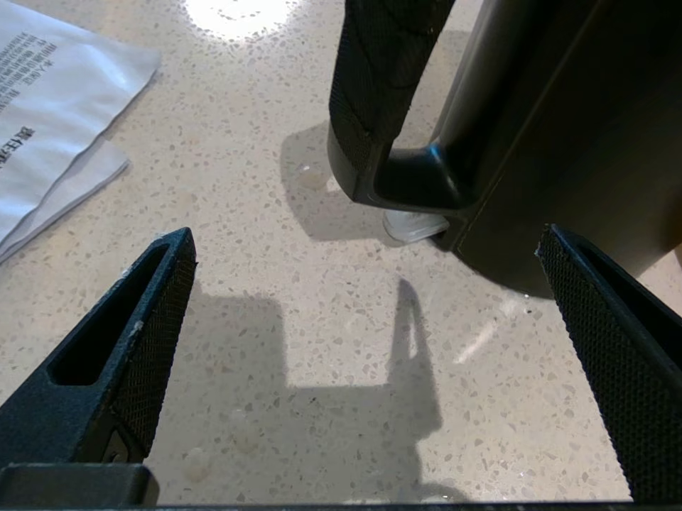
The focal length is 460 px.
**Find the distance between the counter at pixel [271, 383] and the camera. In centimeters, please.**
Around 21.0 centimeters.

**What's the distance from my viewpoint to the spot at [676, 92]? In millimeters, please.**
Estimated at 135 millimeters.

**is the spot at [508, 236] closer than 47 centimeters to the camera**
Yes.

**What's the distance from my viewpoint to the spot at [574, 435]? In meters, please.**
About 0.205 meters from the camera.

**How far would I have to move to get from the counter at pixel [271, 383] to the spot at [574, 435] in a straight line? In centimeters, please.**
I get 13.7 centimeters.

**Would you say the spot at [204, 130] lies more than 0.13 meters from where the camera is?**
Yes.

